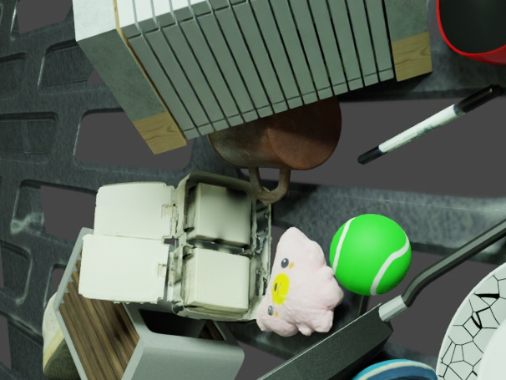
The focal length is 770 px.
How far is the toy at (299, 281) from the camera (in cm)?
69.1
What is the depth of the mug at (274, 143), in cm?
73.0
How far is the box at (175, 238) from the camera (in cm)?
75.2
